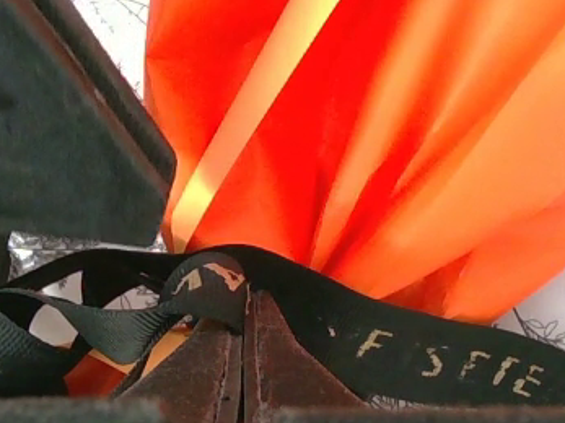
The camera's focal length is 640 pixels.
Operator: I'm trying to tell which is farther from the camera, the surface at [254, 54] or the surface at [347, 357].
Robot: surface at [254, 54]
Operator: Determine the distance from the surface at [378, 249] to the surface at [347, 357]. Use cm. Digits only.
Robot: 2.6
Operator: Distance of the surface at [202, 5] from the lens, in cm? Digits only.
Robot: 15.6
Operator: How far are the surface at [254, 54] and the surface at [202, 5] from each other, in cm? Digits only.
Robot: 2.6
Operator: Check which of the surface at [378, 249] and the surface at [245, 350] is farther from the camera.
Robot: surface at [378, 249]
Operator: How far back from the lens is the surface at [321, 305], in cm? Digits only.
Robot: 14.6
